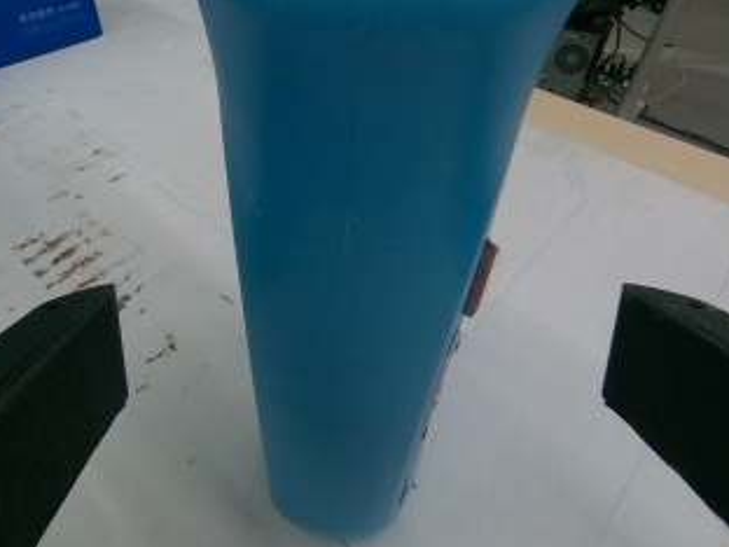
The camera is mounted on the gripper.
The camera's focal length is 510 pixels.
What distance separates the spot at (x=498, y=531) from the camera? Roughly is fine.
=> Somewhere near 0.16 metres.
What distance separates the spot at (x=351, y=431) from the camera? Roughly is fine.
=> Somewhere near 0.10 metres.
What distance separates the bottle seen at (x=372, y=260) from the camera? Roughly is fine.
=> Somewhere near 0.07 metres.
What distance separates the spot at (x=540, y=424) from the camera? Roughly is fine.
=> Somewhere near 0.19 metres.
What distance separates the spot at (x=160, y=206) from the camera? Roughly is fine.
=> Somewhere near 0.26 metres.
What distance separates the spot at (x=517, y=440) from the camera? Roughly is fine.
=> Somewhere near 0.18 metres.
